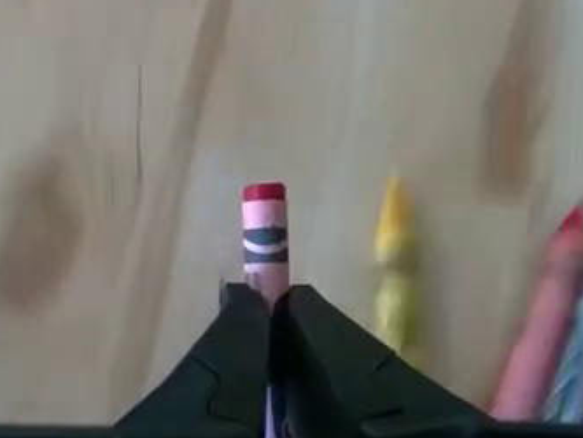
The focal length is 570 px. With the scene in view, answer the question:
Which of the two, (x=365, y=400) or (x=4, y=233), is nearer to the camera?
(x=365, y=400)

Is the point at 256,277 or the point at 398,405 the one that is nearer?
the point at 398,405

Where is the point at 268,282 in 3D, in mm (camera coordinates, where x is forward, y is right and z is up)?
(101, -4, -11)

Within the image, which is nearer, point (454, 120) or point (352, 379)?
point (352, 379)

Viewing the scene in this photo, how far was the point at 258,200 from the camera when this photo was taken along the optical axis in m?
0.104

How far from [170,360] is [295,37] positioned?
8.4 centimetres

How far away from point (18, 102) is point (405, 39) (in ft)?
0.320

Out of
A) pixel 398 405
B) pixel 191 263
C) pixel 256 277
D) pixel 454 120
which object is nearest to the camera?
pixel 398 405

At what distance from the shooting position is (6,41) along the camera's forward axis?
0.423 feet

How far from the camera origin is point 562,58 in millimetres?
157

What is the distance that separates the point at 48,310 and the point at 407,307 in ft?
0.260

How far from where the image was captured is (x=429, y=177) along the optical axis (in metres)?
0.142

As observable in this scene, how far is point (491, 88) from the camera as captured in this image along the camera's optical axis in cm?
15.1

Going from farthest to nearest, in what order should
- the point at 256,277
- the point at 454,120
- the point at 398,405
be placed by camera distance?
1. the point at 454,120
2. the point at 256,277
3. the point at 398,405

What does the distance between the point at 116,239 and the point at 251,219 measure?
3.8 centimetres

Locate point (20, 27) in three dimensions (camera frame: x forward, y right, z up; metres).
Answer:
(0.131, -0.066, 0.047)

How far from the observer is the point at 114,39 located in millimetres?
134

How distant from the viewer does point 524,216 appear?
14.5 centimetres

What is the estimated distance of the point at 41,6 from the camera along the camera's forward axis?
0.133 m

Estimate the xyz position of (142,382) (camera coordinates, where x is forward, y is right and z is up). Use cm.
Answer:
(11.9, -3.2, -3.5)

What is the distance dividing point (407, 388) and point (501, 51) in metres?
0.114

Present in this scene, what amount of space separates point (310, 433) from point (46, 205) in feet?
0.263

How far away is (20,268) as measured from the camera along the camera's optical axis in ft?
0.390
